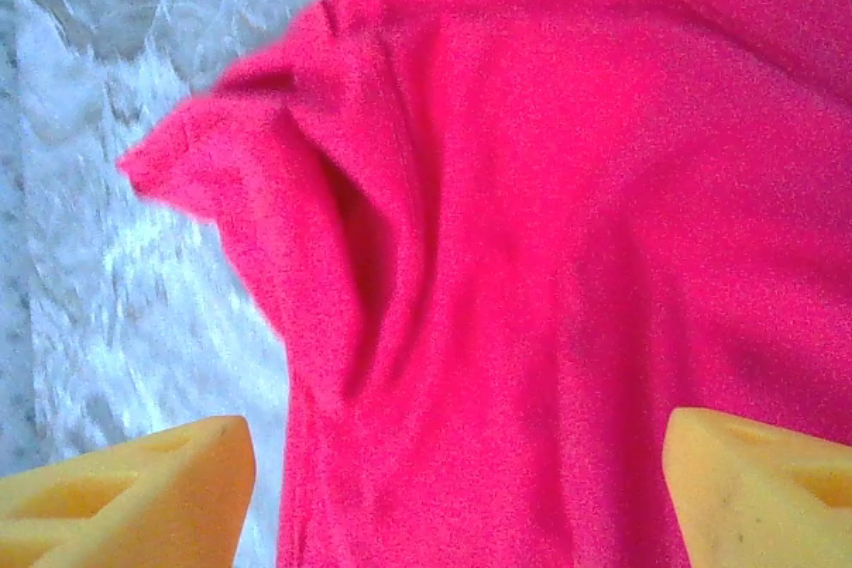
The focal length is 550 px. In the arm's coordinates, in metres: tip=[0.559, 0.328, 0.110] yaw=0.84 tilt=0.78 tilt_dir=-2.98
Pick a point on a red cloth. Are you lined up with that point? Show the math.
Red cloth: at (553, 186)
Going straight down, the gripper lands at: (630, 355)
Gap right in the picture: about -0.021 m
Gap up in the picture: about 0.049 m
Picture right, in the arm's axes = (cos(yaw), sin(yaw)) = (cos(0.84), sin(0.84)) = (0.667, 0.745)
Picture up, in the arm's axes = (-sin(yaw), cos(yaw)) = (-0.745, 0.667)
Move = gap right * picture right + gap up * picture up = -0.021 * (0.667, 0.745) + 0.049 * (-0.745, 0.667) = (-0.051, 0.017) m
Goal = tip + move = (0.559, 0.328) + (-0.051, 0.017) = (0.508, 0.345) m
Distance to move = sqrt((-0.051)^2 + 0.017^2) = 0.054 m
Lined up (within 0.02 m)? 0.054 >= 0.02, so no
